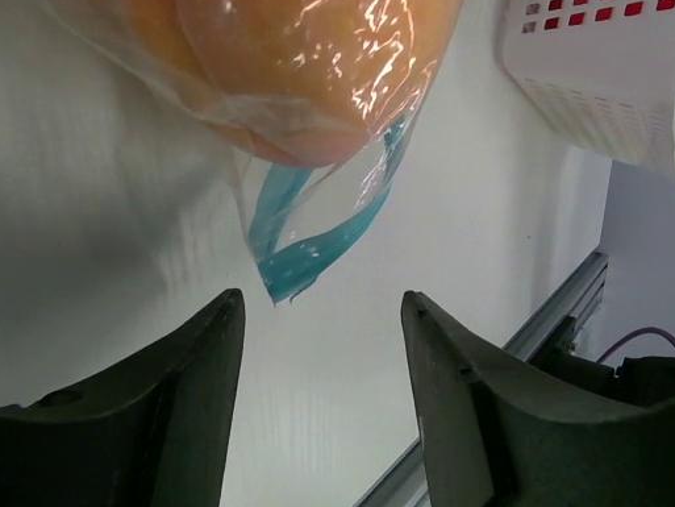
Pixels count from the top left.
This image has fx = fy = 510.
Do you think the spot at pixel (530,308) or the spot at pixel (292,277) is closer to the camera? The spot at pixel (292,277).
Let me know the depth of the spot at pixel (107,53). 12 centimeters.
Report the depth value at the spot at pixel (371,470). 29 centimeters.
Can you measure the spot at pixel (107,53) to the spot at pixel (465,231)? 24 centimeters.
Depth estimate for the spot at pixel (342,346), please. 24 centimeters.
Give the depth of the spot at pixel (465,231) relative to the camera. 32 centimeters.
